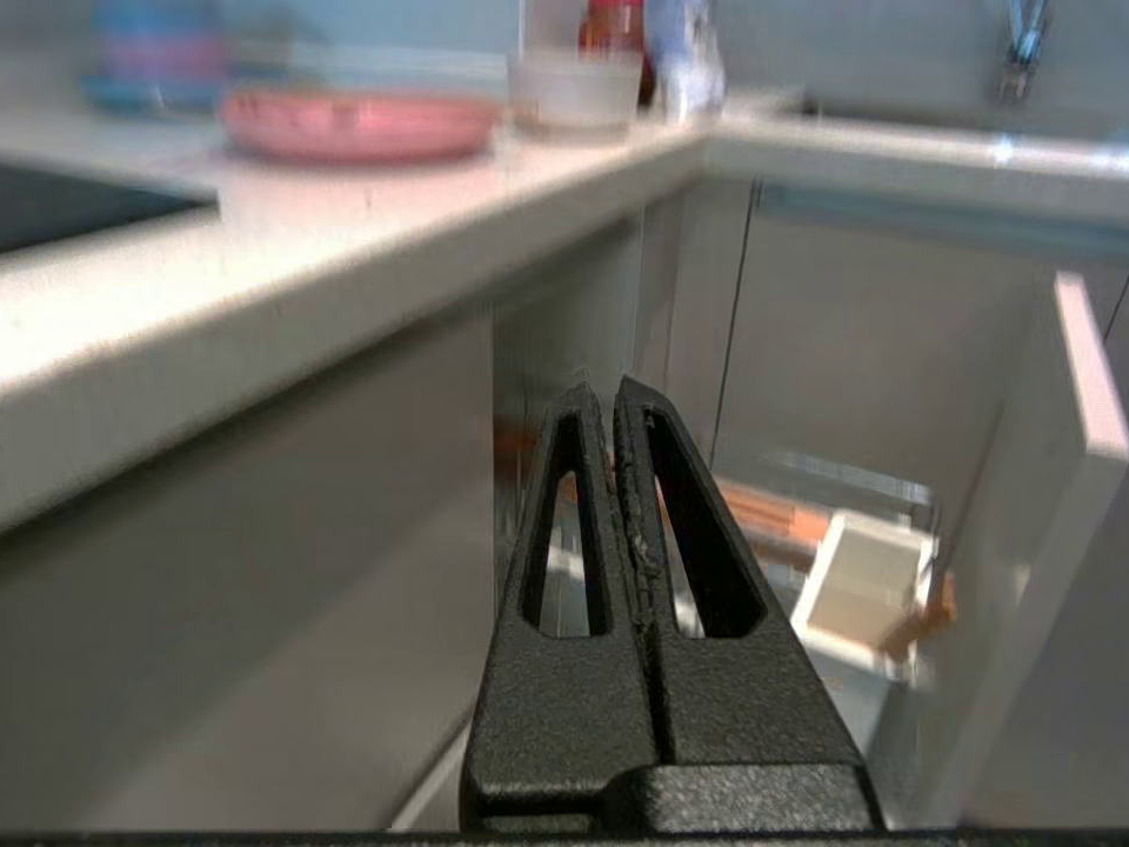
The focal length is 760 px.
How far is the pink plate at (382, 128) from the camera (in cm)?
49.2
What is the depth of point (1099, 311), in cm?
62.5
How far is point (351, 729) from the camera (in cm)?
46.8
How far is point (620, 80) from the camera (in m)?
0.607
